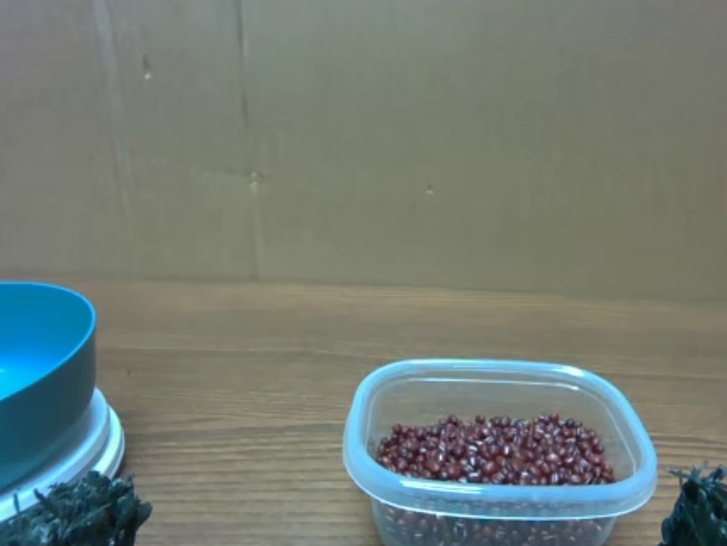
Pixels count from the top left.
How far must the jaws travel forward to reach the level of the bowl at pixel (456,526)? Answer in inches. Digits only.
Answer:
5.0
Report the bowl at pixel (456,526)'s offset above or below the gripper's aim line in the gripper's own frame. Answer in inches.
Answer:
5.4 down
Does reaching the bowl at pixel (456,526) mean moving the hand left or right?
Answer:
right
